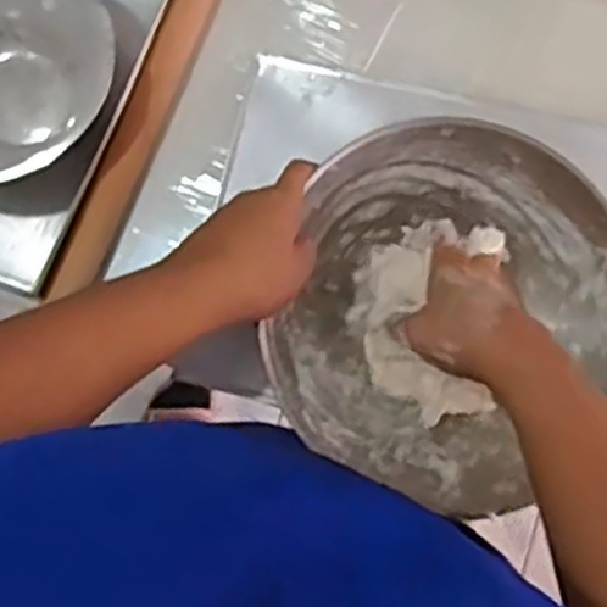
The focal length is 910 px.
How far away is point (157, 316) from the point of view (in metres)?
0.486

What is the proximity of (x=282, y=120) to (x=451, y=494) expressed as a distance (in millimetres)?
292

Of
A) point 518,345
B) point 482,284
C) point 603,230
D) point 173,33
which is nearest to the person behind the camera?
point 518,345

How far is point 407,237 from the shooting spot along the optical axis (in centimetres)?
60.4

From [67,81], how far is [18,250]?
5.24 inches

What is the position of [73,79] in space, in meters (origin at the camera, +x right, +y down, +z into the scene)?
(-0.176, -0.171, 0.678)

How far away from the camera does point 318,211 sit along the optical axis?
23.91 inches

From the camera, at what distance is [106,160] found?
65.1cm

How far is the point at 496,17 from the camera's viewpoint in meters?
0.717

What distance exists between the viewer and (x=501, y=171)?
62.7 cm

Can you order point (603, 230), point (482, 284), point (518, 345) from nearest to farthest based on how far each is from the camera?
1. point (518, 345)
2. point (482, 284)
3. point (603, 230)

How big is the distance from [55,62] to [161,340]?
29.9cm

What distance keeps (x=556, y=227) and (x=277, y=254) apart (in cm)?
21.3

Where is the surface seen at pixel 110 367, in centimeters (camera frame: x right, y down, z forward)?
(-9.8, 3.1, 47.4)

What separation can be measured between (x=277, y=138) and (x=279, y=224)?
0.162 meters

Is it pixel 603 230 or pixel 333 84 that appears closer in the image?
pixel 603 230

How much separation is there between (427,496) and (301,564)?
1.014 feet

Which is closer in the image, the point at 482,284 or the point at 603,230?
the point at 482,284

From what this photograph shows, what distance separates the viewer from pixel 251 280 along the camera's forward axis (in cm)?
51.8

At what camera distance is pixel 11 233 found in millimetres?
687

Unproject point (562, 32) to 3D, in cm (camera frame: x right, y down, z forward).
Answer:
(21.0, -21.9, 70.9)

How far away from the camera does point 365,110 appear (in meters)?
0.674
